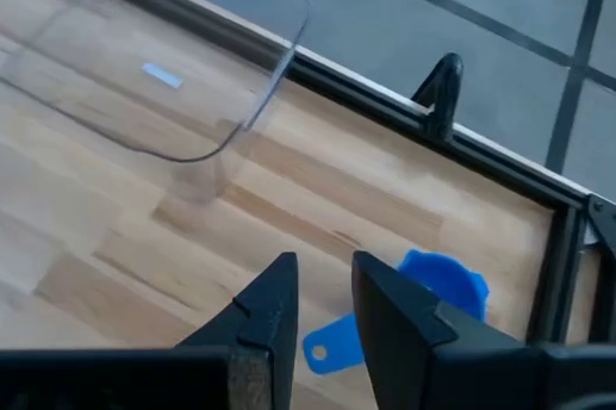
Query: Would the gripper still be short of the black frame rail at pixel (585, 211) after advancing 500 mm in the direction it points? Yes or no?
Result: No
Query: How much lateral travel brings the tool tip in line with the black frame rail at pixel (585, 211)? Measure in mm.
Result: Right 266 mm
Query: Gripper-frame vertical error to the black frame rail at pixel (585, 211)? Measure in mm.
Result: Down 79 mm
